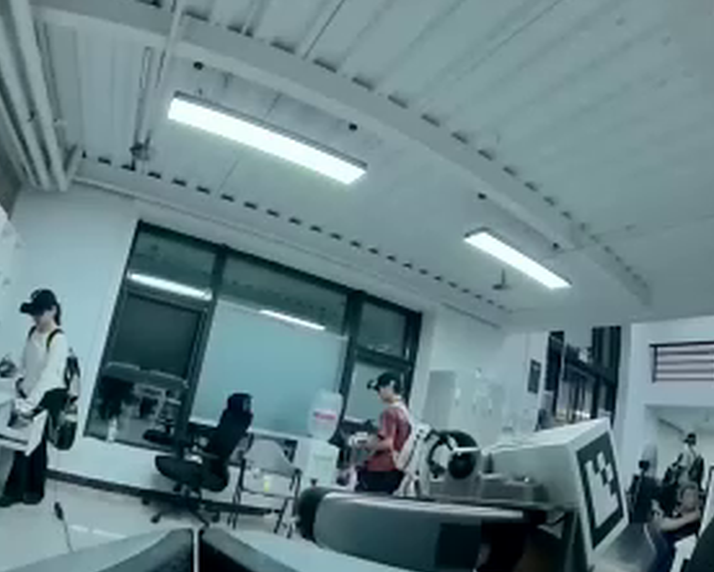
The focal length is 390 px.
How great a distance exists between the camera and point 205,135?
2966 mm

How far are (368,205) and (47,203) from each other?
3114mm

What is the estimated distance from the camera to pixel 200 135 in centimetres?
296.4

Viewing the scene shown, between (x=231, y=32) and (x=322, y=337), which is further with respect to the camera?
(x=322, y=337)

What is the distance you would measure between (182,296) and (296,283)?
4.515 ft

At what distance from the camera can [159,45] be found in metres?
1.783

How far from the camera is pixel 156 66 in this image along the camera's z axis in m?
2.202

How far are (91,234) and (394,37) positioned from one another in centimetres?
299.0

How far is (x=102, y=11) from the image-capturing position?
1568 mm

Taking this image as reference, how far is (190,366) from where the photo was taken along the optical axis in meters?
3.679

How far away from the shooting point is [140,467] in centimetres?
298.3

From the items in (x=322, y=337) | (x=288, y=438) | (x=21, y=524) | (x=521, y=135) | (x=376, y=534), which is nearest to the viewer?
(x=376, y=534)

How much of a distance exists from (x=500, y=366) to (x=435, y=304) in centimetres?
148.6

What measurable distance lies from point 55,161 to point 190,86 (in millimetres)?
1293

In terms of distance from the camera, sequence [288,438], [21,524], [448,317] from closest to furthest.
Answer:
[21,524] → [288,438] → [448,317]

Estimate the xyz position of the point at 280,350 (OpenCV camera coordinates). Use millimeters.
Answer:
(-831, 726, 4346)

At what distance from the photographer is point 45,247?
110.17 inches

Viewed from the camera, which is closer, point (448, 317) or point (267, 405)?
point (267, 405)

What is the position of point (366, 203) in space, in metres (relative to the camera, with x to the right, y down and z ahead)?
(0.100, -0.781, 3.865)

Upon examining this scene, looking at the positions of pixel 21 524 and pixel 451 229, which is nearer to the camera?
pixel 21 524

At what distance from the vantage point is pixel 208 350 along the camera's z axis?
3842 millimetres

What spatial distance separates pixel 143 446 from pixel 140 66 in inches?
130.43

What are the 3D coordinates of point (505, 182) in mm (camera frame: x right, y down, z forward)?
(1132, -769, 3103)
